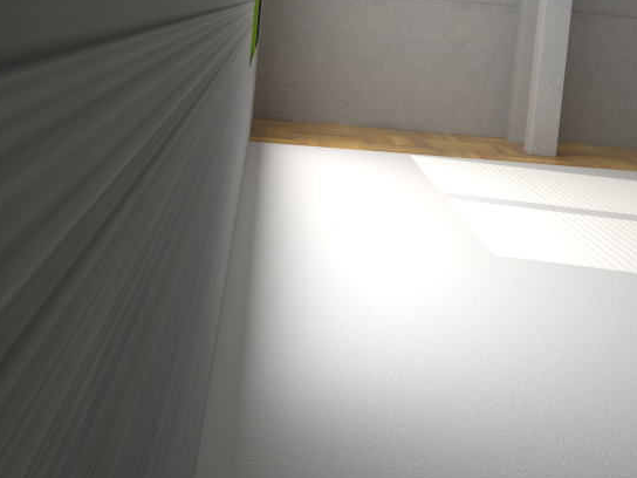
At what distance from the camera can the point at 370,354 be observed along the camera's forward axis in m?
3.04

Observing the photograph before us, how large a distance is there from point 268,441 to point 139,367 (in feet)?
5.45

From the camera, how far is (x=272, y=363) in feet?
9.54

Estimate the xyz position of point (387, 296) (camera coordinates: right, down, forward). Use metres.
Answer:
(0.24, 0.20, 3.62)

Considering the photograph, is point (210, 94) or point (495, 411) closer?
point (210, 94)

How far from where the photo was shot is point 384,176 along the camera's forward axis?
6.06 meters

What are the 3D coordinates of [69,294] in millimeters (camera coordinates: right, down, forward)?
(-105, 22, 456)

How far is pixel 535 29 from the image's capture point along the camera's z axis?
7923 mm

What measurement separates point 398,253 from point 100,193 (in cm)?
376

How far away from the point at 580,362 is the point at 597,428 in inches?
19.2

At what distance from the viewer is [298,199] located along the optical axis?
516 cm

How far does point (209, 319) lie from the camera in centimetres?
225

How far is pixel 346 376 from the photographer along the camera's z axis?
285 centimetres

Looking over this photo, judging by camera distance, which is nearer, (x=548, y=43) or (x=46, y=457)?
(x=46, y=457)

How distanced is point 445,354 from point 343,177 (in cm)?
291

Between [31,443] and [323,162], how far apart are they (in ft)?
19.7

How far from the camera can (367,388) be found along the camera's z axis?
278 centimetres

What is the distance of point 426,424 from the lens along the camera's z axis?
258 cm

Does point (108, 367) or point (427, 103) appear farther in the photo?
point (427, 103)

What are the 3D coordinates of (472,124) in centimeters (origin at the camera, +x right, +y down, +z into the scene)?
(126, -93, 843)

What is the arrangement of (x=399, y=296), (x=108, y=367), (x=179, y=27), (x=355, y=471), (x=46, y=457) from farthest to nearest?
(x=399, y=296), (x=355, y=471), (x=179, y=27), (x=108, y=367), (x=46, y=457)

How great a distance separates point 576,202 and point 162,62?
17.2 feet

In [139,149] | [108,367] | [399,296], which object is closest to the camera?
[108,367]
